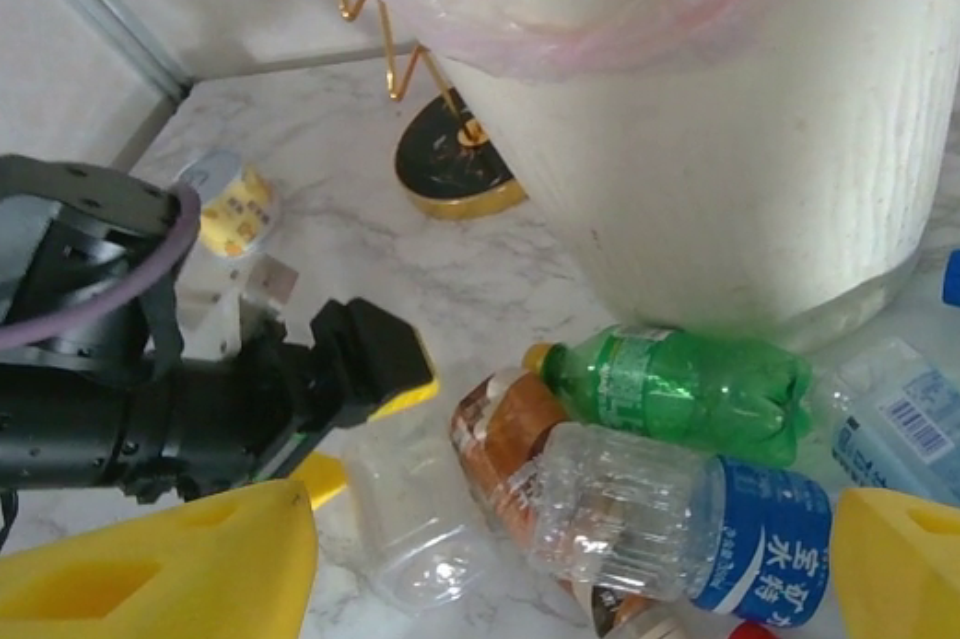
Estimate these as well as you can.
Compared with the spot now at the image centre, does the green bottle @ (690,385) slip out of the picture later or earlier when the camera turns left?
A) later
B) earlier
B) earlier
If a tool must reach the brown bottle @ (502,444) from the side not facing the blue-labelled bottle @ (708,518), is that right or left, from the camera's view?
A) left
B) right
A) left
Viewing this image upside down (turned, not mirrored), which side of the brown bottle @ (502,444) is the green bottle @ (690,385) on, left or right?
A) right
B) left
B) left
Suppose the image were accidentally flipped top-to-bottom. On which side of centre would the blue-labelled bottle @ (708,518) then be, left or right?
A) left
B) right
B) right
